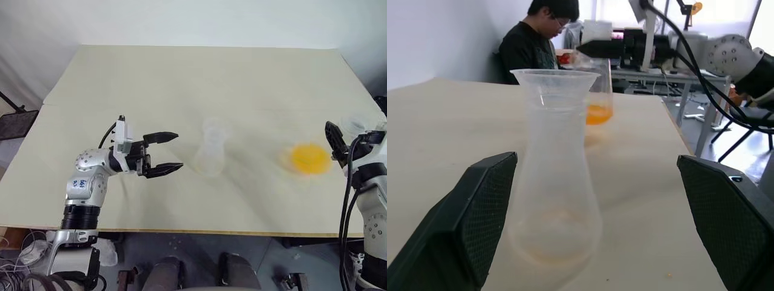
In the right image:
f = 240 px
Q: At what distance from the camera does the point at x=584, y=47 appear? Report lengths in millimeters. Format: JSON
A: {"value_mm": 329}
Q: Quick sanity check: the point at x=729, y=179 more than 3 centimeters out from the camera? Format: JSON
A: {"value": true}
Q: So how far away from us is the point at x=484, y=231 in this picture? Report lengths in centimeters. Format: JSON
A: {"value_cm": 6.8}
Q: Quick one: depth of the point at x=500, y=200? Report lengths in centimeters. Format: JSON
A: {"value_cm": 8.1}
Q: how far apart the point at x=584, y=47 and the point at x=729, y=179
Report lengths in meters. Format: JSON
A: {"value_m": 0.300}
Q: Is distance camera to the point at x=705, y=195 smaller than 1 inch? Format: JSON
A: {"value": false}
